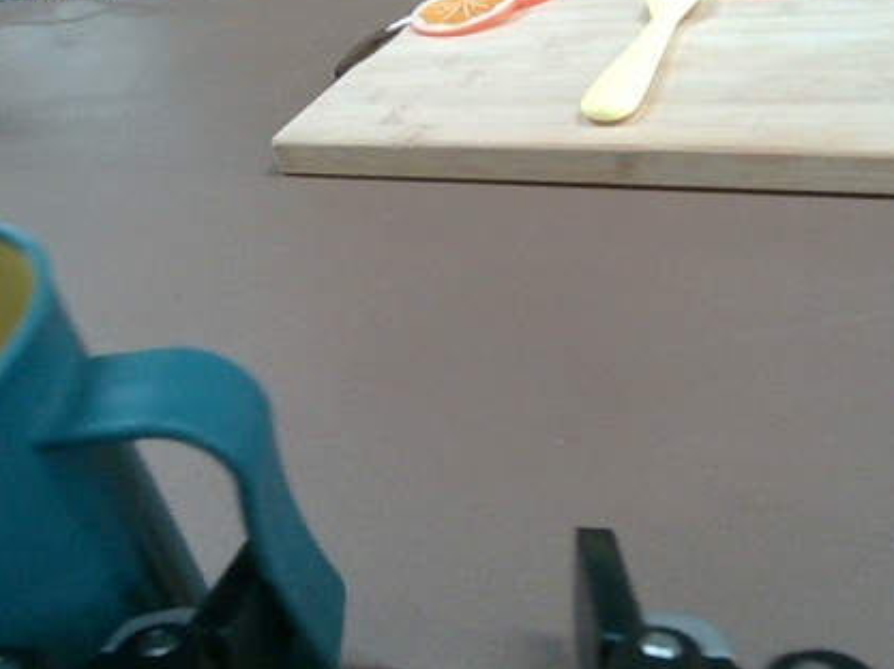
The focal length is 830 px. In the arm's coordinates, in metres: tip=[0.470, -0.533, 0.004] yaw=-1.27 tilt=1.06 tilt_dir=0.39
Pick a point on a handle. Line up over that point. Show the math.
Handle: at (189, 395)
Spot straight below the gripper: (444, 635)
Gap right in the picture ≈ -0.020 m
Gap up in the picture ≈ -0.013 m, ignoring height (the point only appears above the landing spot because of the viewpoint)
Picture right, in the arm's axes = (cos(yaw), sin(yaw)) = (cos(-1.27), sin(-1.27)) = (0.296, -0.955)
Picture up, in the arm's axes = (-sin(yaw), cos(yaw)) = (0.955, 0.296)
Move = gap right × picture right + gap up × picture up = -0.020 × (0.296, -0.955) + (-0.013) × (0.955, 0.296) = (-0.018, 0.015) m
Goal = tip + move = (0.470, -0.533) + (-0.018, 0.015) = (0.452, -0.518) m
Distance to move = √((-0.018)² + 0.015²) = 0.023 m
Lined up to begin with (within 0.02 m)? 0.023 ≥ 0.02, so no
